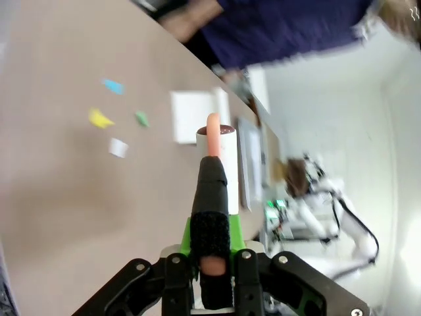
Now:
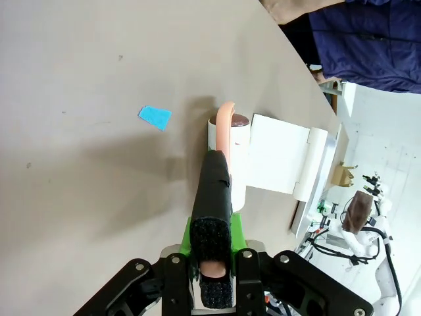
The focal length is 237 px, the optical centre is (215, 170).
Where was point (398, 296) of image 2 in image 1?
[370, 231]
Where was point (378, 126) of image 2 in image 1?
[303, 117]
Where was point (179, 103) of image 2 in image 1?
[125, 78]
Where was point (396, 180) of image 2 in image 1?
[336, 157]
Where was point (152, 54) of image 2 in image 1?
[108, 50]
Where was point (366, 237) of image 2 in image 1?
[317, 199]
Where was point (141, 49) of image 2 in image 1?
[103, 47]
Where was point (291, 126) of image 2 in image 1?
[201, 92]
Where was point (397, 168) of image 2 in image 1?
[333, 146]
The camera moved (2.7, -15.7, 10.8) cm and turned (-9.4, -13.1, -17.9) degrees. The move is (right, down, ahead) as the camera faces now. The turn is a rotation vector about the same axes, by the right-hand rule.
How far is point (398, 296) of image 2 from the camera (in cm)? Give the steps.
Match in image 1: (370, 231)
Lens distortion: too large to triangulate
Estimated depth: about 70.0 cm
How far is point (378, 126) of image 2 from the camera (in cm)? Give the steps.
Match in image 1: (303, 117)
Lens distortion: too large to triangulate
Estimated depth: about 320.1 cm
